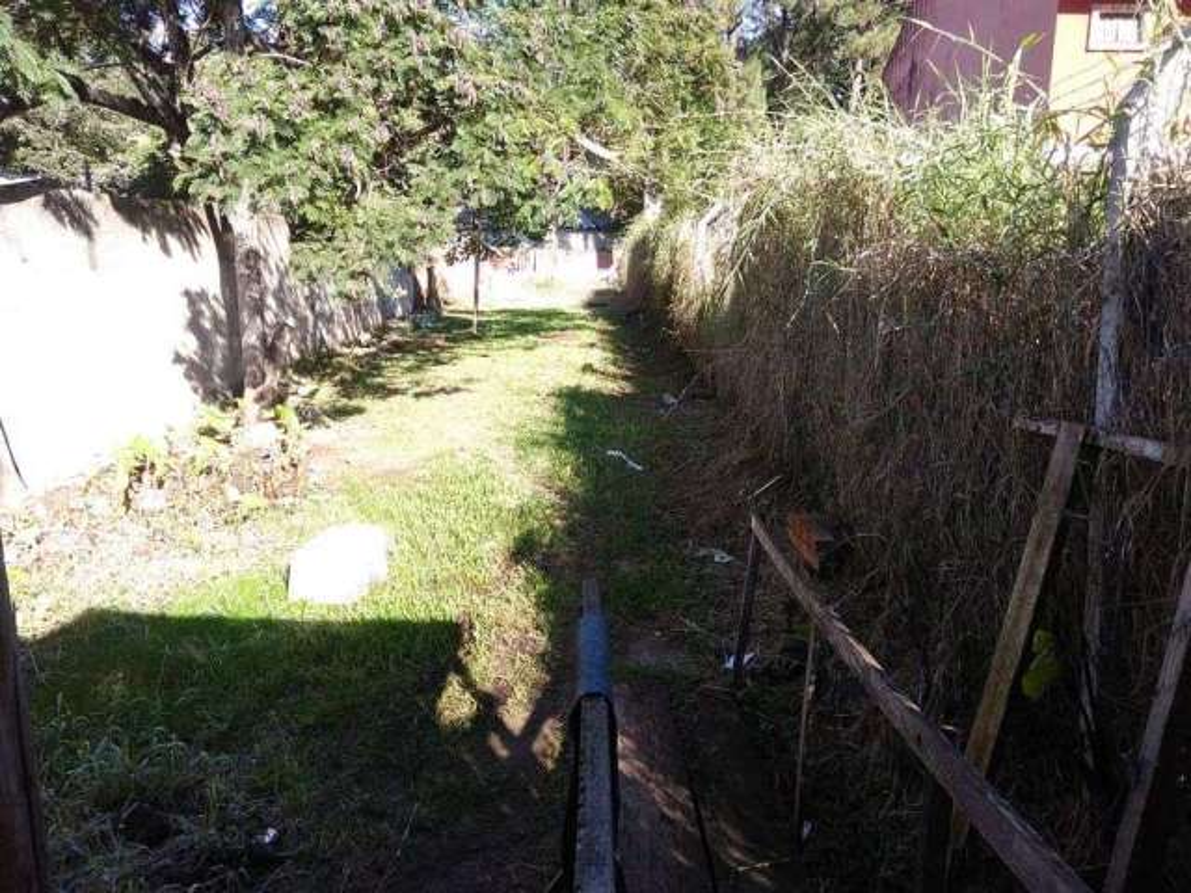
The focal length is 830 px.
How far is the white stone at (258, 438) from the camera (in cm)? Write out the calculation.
Edges: (235, 440), (281, 437)
Actual span ≈ 35.5 cm
Span in pixels = √((281 − 235)² + (440 − 437)²) = 46 px
Depth = focal length × actual span / span in pixels = 830 × 35.5 / 46 = 640.5 cm
